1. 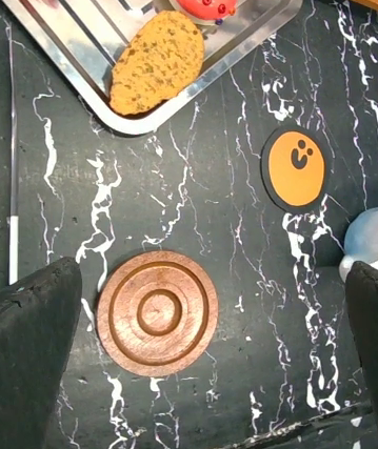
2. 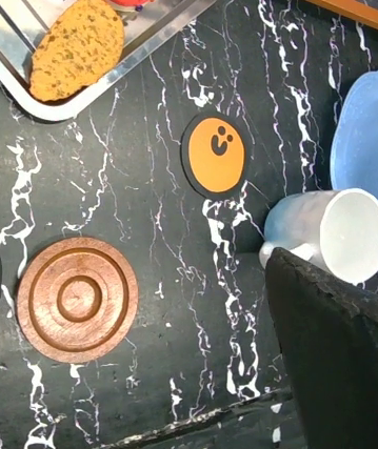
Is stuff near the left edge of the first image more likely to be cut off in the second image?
yes
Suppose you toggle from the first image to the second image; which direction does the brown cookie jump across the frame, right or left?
left
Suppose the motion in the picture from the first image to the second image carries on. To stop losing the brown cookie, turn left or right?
left
